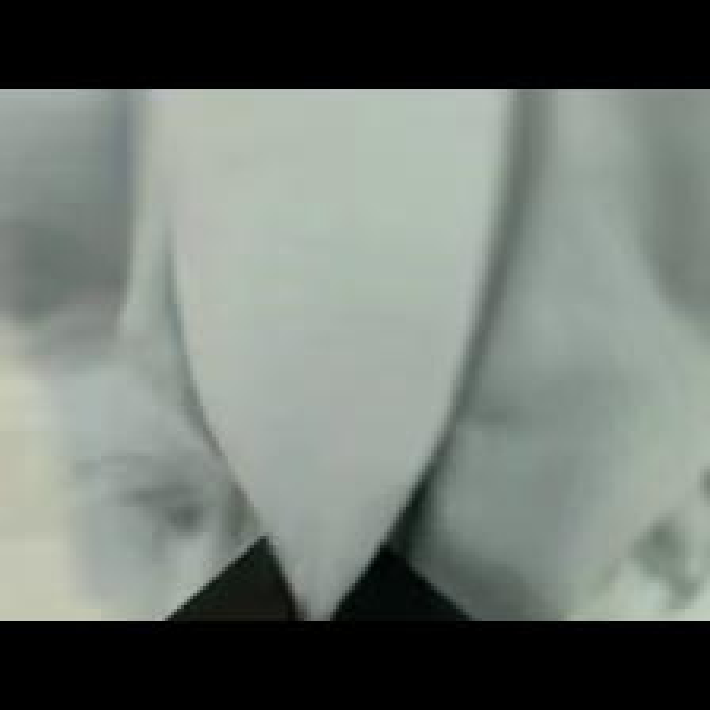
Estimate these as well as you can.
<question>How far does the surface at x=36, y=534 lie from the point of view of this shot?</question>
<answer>roughly 26.9 centimeters</answer>
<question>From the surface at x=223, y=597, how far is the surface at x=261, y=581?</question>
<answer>roughly 1.0 centimeters</answer>
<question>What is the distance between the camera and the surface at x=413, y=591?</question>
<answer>roughly 14.5 centimeters</answer>
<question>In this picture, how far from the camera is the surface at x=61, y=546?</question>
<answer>roughly 26.6 centimeters</answer>
